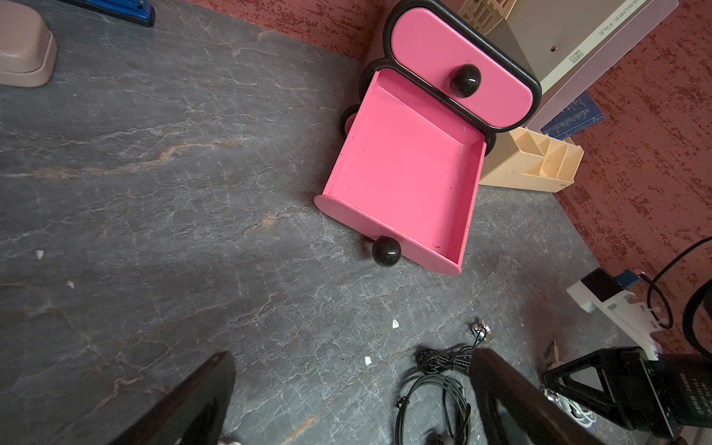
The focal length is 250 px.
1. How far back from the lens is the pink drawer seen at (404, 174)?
31.3 cm
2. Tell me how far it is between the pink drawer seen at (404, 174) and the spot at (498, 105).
12.8 cm
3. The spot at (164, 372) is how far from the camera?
17.2 cm
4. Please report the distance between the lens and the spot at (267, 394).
19.2 cm
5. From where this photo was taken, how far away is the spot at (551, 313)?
40.1 cm
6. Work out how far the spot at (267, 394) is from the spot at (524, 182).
58.1 cm
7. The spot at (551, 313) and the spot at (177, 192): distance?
53.6 cm
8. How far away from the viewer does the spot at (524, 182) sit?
53.0 cm
